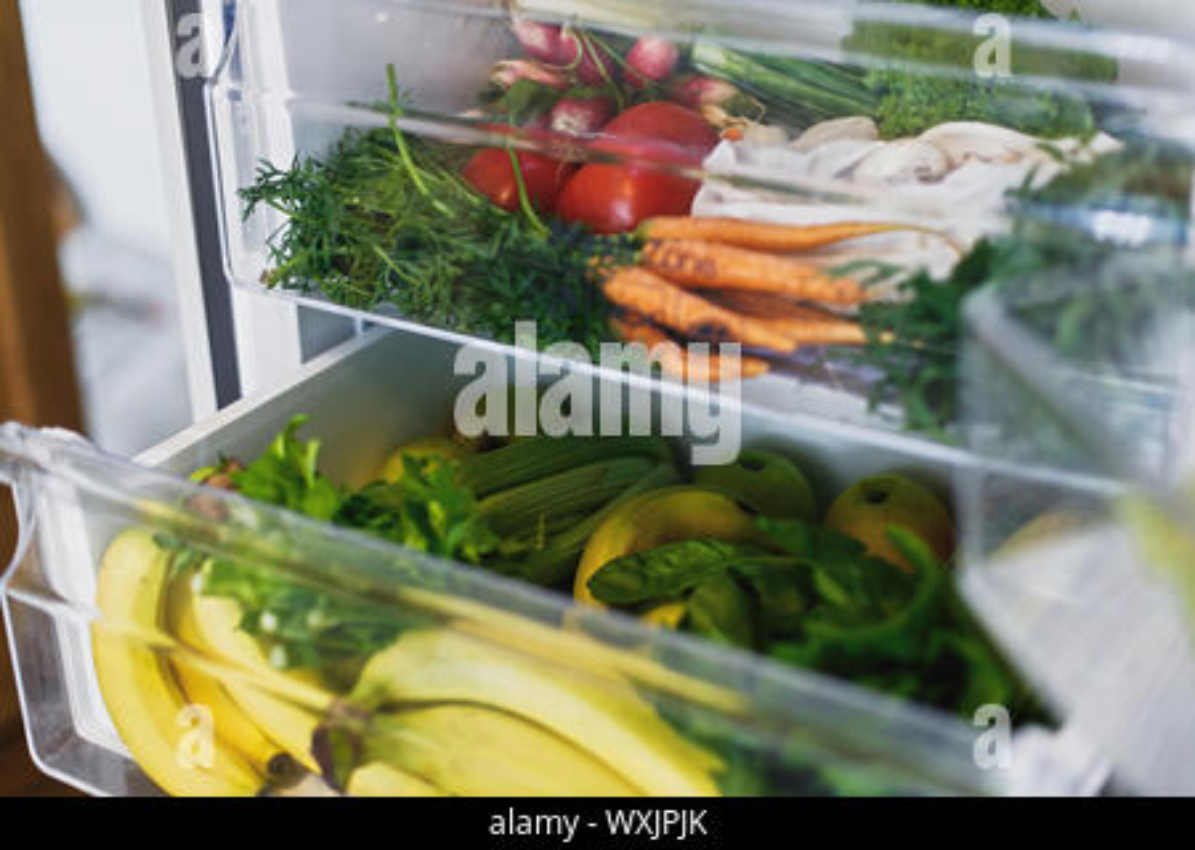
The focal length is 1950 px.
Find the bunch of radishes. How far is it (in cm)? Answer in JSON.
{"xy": [604, 78], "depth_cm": 101.5}
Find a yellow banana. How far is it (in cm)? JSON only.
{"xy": [545, 705], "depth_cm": 79.1}
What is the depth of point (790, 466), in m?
1.053
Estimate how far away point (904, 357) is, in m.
0.823
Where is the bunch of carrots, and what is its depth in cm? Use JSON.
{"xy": [736, 290], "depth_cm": 87.1}
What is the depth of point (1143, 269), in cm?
71.9
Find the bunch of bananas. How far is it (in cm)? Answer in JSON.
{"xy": [381, 718], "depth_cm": 82.3}
